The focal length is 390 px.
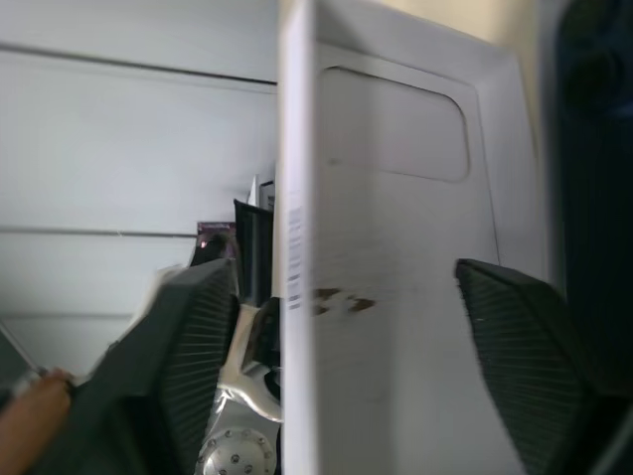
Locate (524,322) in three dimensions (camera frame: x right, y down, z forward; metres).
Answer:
(0.038, 0.016, 0.073)

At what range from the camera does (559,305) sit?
0.072 meters

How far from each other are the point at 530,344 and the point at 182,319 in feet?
0.204

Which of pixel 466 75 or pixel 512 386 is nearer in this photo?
pixel 512 386

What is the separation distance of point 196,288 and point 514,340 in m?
0.063

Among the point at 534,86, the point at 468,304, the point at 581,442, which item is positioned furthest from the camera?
the point at 534,86

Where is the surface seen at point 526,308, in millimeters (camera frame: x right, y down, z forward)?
(38, 13, 72)

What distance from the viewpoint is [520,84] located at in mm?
135

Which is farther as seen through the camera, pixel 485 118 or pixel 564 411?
pixel 485 118

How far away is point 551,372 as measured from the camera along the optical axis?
6.5cm

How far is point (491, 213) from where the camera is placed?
0.477ft

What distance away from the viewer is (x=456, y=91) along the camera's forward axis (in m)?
0.153

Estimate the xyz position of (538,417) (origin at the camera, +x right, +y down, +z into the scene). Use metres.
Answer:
(0.039, 0.032, 0.068)

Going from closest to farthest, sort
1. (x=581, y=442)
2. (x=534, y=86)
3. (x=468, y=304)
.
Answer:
(x=581, y=442) < (x=468, y=304) < (x=534, y=86)

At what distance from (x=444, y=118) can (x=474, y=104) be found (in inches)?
0.60

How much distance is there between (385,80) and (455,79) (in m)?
0.031

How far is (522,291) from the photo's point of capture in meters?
0.075

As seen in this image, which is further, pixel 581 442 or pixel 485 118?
pixel 485 118

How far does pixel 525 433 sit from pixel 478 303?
1.14 inches

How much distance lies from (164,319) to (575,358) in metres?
0.068

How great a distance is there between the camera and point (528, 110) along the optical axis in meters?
0.131

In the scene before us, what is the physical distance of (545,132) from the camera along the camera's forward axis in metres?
0.124

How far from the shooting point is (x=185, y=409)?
0.066 meters
